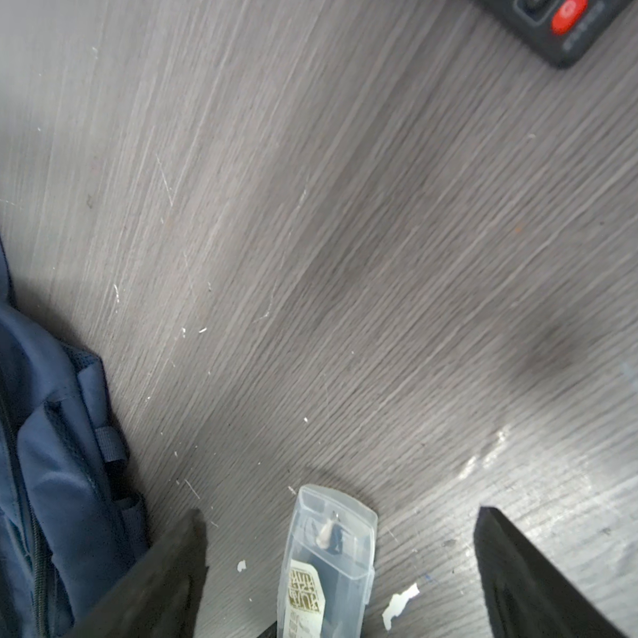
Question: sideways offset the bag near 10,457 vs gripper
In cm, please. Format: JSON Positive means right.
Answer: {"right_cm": -22.0}

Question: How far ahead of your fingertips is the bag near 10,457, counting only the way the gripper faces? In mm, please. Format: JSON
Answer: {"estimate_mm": 114}

